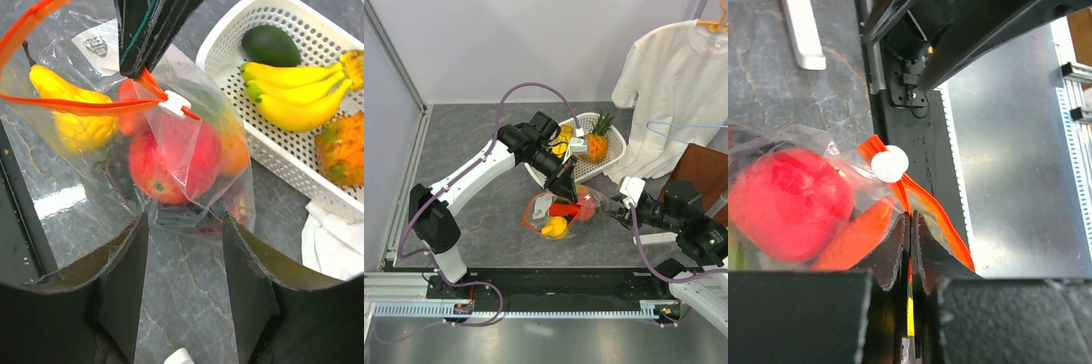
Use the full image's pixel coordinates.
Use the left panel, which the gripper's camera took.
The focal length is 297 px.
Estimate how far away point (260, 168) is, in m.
0.436
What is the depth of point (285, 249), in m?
0.406
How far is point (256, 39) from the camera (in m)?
0.444
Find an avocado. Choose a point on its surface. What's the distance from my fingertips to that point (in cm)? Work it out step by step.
Where the fingertips would meet: at (185, 223), depth ~ 14.9 cm
Avocado: at (271, 46), depth ~ 44.2 cm
Ahead = object depth - fingertip depth = 44.2 - 14.9 = 29.3 cm
Right of the fingertips ~ 12.6 cm
Down from the fingertips ~ -22.6 cm
Total distance = sqrt(ahead**2 + right**2 + down**2) = sqrt(29.3**2 + 12.6**2 + (-22.6)**2) = 39.1 cm
